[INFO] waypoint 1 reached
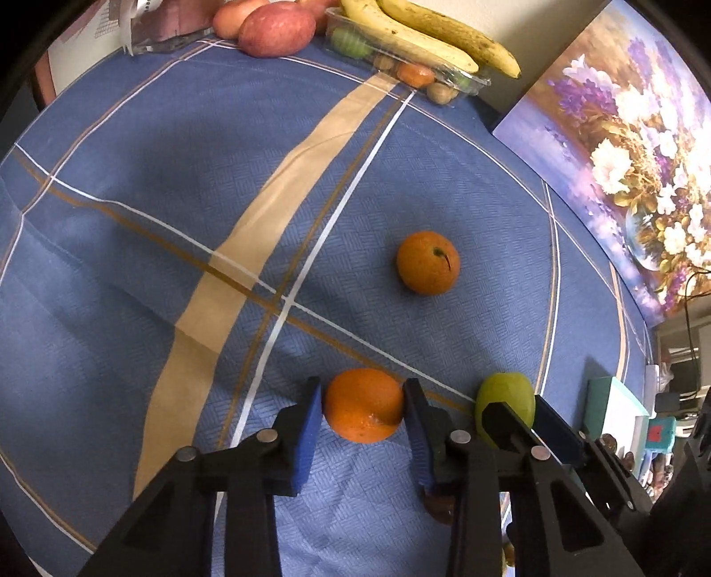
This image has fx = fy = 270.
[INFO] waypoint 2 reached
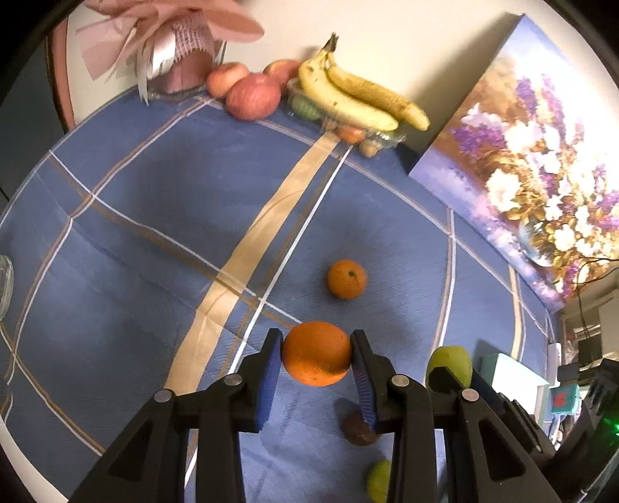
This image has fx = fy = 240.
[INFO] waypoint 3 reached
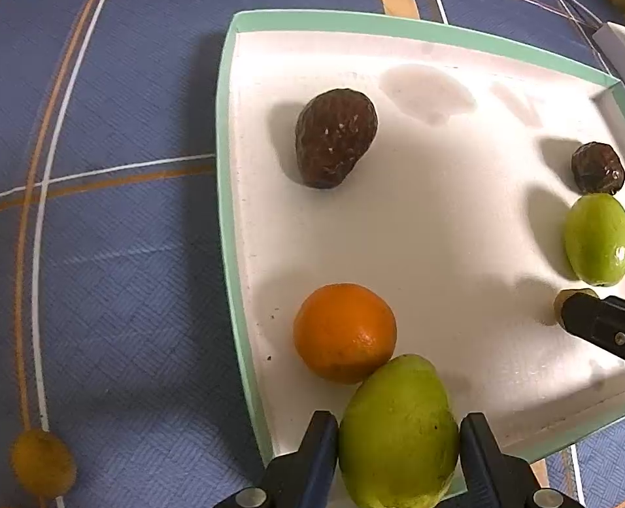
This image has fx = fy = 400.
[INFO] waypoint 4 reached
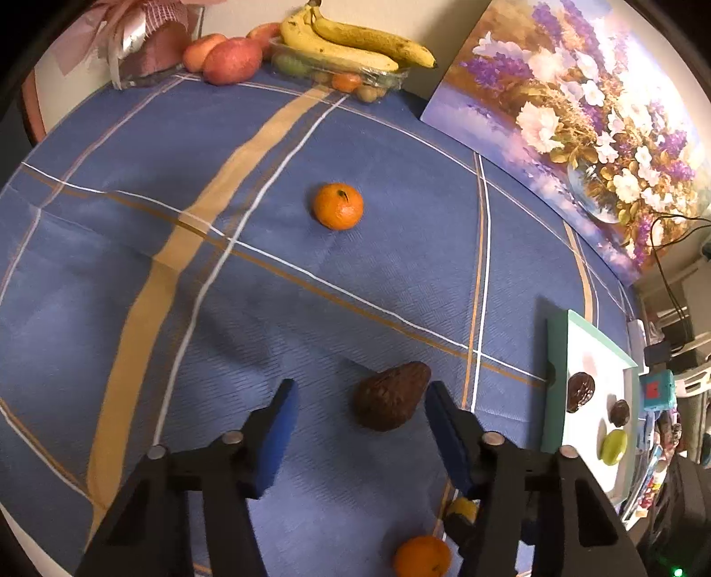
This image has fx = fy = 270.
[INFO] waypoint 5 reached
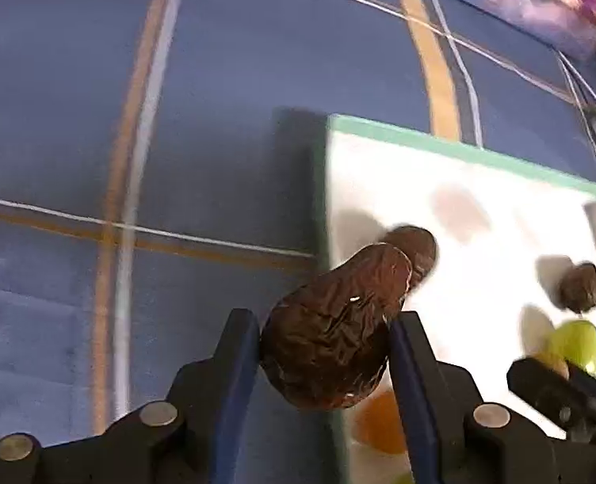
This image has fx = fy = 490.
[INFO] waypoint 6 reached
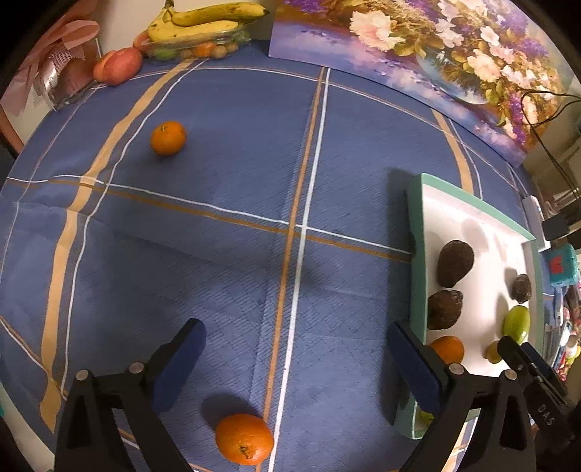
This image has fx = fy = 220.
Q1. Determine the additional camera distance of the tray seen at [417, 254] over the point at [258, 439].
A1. Around 6.2 cm.

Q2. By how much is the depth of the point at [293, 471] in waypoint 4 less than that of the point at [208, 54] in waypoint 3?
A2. 7.1 cm.

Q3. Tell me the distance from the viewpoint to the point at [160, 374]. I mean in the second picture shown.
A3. Around 14.7 cm.

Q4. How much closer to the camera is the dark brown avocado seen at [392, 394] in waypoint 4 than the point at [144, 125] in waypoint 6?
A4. 3.9 cm.

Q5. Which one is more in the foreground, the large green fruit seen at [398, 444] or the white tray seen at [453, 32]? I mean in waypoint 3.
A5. The large green fruit.

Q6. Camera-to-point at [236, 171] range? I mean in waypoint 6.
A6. Around 17.6 cm.

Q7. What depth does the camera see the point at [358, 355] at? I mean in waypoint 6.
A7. Around 15.0 cm.

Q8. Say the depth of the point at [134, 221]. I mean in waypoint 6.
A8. Around 15.1 cm.

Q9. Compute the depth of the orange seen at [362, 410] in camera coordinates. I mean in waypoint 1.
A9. Around 10.2 cm.

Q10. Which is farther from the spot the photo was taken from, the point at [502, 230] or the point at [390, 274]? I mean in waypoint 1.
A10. The point at [502, 230].

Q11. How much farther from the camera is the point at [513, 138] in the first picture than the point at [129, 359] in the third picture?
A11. 9.3 cm.

